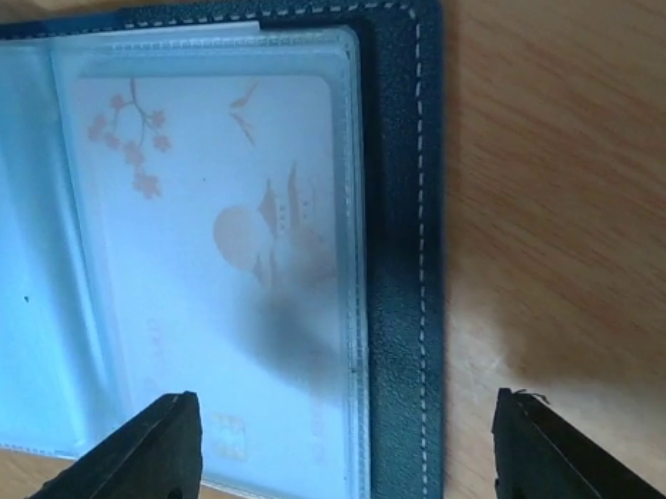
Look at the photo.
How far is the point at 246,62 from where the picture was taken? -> The depth is 9.3 centimeters.
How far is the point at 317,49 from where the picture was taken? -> The depth is 8.9 centimeters.
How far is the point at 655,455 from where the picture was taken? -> The depth is 10.0 centimeters.
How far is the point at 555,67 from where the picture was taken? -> The depth is 8.3 centimeters.
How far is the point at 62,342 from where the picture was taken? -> The depth is 12.8 centimeters.
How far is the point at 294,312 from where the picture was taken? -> The depth is 10.6 centimeters.
